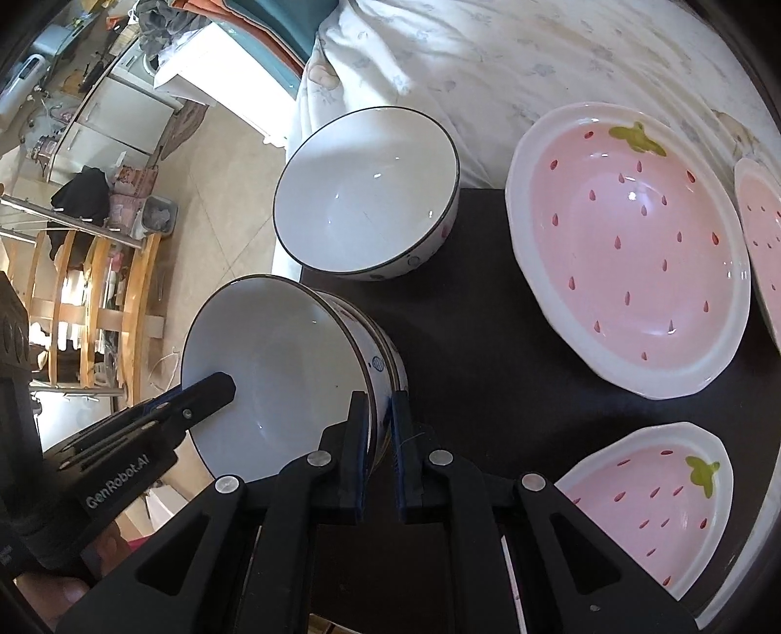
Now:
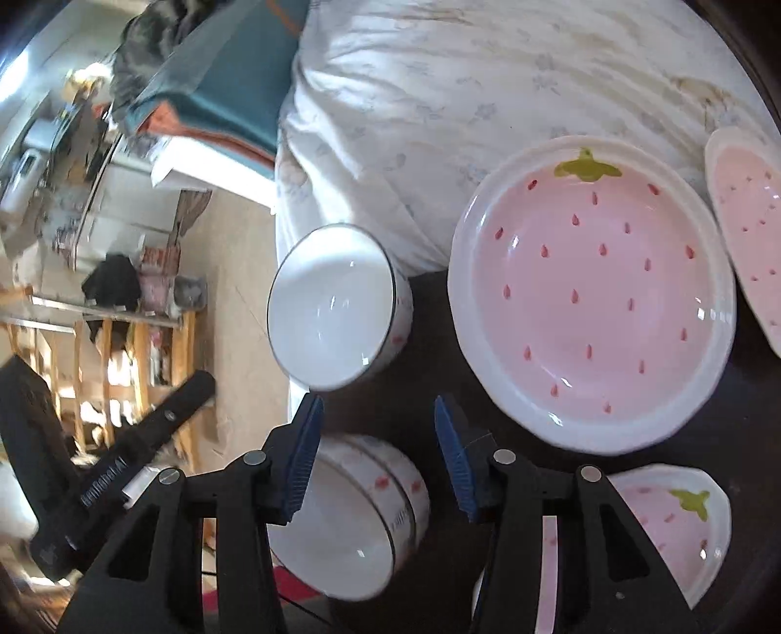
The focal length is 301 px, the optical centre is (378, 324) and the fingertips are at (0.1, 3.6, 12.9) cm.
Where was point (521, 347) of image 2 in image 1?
[567, 276]
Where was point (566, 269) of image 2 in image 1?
[611, 217]
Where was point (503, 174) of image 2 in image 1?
[564, 115]
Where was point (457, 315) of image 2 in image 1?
[514, 223]
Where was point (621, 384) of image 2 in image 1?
[651, 335]
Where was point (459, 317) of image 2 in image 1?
[515, 226]
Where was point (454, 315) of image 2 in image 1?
[511, 223]
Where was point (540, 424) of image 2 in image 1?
[589, 352]
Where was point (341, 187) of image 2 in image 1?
[379, 96]
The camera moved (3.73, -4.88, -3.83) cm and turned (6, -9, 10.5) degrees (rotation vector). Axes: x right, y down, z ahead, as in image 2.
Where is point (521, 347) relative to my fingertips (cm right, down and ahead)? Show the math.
In image 1: (567, 276)
Lens distortion: too large to triangulate
Depth by eye ~ 17.0 cm
Right of the camera ~ 8.8 cm
Down from the camera ~ 1.4 cm
Offset = (right, down, depth) - fingertips = (8.8, 1.4, 17.0) - (0.1, 3.6, 12.9) = (8.7, -2.2, 4.1) cm
Between the fingers? no
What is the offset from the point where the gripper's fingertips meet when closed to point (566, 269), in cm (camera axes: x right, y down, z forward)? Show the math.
In image 1: (611, 217)
Lens distortion: too large to triangulate
Depth by eye ~ 16.4 cm
Right of the camera ~ 12.2 cm
Down from the camera ~ -3.6 cm
Offset = (right, down, depth) - fingertips = (12.2, -3.6, 16.4) - (0.1, 3.6, 12.9) = (12.1, -7.2, 3.5) cm
Between the fingers? no
